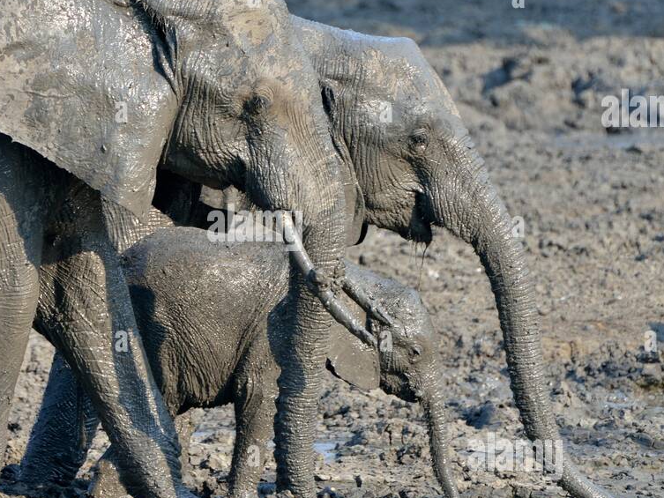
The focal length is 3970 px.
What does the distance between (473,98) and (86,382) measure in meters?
16.7

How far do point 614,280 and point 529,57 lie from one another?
8979 millimetres

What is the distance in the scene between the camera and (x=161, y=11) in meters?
14.0

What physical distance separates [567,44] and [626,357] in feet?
42.3

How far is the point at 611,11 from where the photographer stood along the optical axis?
37038mm

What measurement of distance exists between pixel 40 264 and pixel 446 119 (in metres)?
2.79

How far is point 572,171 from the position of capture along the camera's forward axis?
93.0ft

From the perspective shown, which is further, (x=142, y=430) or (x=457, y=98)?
(x=457, y=98)

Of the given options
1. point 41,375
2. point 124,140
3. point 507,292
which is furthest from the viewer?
point 41,375

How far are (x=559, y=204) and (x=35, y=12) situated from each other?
1325cm

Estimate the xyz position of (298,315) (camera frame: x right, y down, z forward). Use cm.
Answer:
(-14, 27, 1620)

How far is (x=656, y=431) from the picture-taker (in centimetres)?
1909

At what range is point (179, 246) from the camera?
16678mm

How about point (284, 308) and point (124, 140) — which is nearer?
point (124, 140)

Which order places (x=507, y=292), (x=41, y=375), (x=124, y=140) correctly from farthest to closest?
(x=41, y=375)
(x=507, y=292)
(x=124, y=140)

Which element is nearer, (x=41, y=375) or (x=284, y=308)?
(x=284, y=308)

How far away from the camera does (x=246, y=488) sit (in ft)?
53.7

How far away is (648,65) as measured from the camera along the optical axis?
105 ft

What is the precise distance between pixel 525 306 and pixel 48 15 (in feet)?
11.4

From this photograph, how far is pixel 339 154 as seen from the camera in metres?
17.0

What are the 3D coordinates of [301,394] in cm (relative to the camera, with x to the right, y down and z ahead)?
(-13, 59, 1620)

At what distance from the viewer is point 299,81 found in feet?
46.4

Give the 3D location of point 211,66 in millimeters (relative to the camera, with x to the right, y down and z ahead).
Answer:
(-426, -643, 13998)
